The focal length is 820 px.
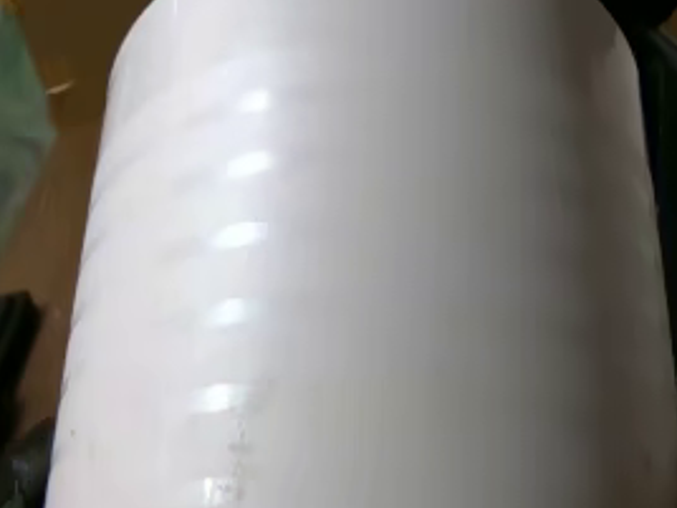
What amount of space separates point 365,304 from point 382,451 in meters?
0.012

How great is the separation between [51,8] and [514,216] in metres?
0.934

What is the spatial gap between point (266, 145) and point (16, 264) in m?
0.726

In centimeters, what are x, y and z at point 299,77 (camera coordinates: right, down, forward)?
(-0.4, -1.7, 8.0)

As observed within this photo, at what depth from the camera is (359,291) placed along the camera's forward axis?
70 millimetres

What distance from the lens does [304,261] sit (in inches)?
2.84

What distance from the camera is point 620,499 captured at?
2.77 inches

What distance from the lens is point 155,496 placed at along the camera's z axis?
0.069 metres

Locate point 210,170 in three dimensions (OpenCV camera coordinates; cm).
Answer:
(-1.2, -0.8, 8.0)

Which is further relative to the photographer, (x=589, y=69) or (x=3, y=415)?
(x=3, y=415)

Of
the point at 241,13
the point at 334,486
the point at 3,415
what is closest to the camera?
the point at 334,486

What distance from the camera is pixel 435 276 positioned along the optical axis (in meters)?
0.071

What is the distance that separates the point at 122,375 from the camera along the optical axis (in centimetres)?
7.8

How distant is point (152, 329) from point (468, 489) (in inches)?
1.27

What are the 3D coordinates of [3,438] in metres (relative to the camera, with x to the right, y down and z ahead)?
(-0.223, 0.122, 0.571)

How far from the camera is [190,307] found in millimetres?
76

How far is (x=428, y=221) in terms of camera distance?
72 mm

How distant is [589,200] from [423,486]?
34mm

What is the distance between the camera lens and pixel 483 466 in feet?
0.214

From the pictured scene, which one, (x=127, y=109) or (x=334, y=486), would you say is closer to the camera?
(x=334, y=486)

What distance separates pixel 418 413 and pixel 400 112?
28mm

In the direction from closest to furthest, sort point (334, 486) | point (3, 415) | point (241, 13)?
point (334, 486) → point (241, 13) → point (3, 415)

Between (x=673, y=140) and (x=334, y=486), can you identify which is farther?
(x=673, y=140)
